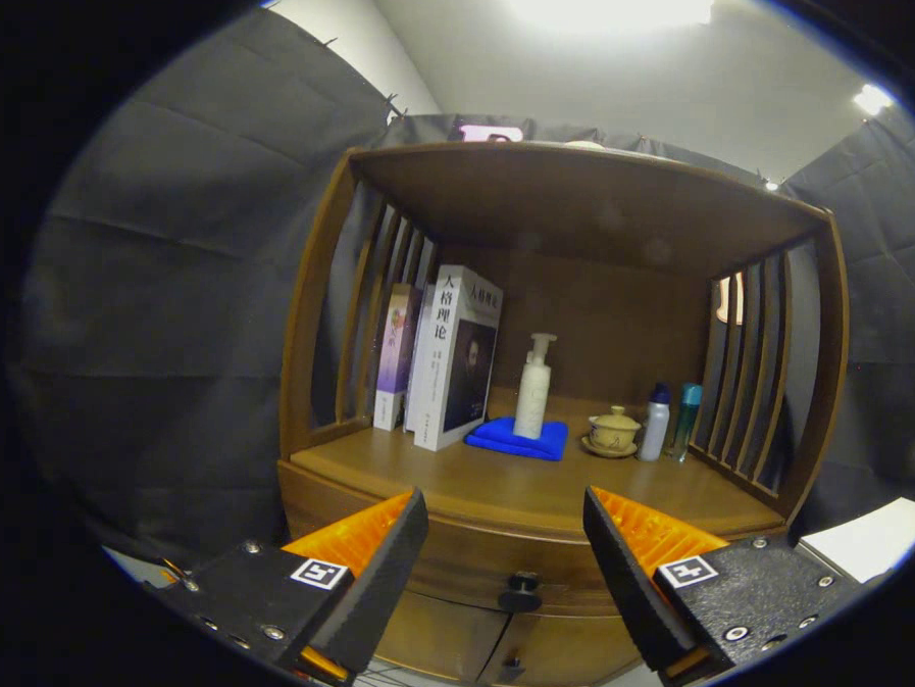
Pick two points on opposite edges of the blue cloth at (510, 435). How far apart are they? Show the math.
Physical span ≈ 13.7 cm
Edges: (472, 431), (565, 442)
Apparent span = √((565 − 472)² + (442 − 431)²) = 94 px
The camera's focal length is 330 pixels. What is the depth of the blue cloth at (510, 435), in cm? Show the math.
Depth = focal length × physical span ÷ apparent span = 330 × 13.7 ÷ 94 = 48.1 cm
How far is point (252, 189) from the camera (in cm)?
62.4
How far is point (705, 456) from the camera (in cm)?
43.9
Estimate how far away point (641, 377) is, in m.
0.57
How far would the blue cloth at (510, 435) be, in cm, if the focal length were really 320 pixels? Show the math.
Depth = focal length × physical span ÷ apparent span = 320 × 13.7 ÷ 94 = 46.6 cm
